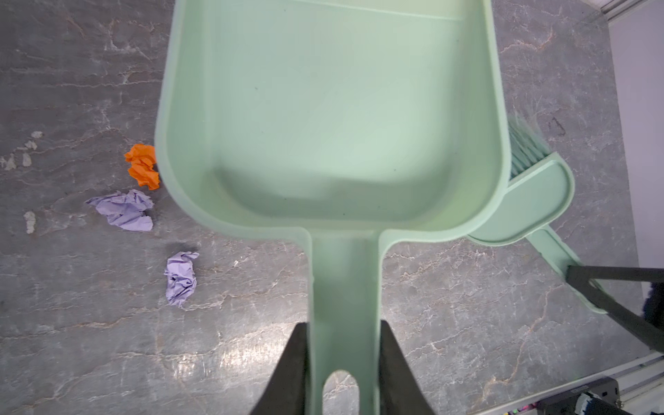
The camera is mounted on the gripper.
Can you tell me whether the surface at column 244, row 140 or the surface at column 71, row 291 is closer to the camera?
surface at column 244, row 140
Which one is more in the foreground, the surface at column 507, row 164 or the surface at column 137, row 77?
surface at column 507, row 164
is the surface at column 263, row 256 further away than 41cm from cam
no
Tell me the distance from the viewpoint to the surface at column 93, row 227. [centimetres] Digits only.
20.4
The surface at column 93, row 227 is how far from the surface at column 502, row 236? [centimetres] Digits only.
39.5
Depth reading at the surface at column 502, row 236? [centimetres] Digits only.
25.3
I want to know how far the surface at column 507, row 164 is from the surface at column 263, row 256. [centimetres] Digits only.
22.2
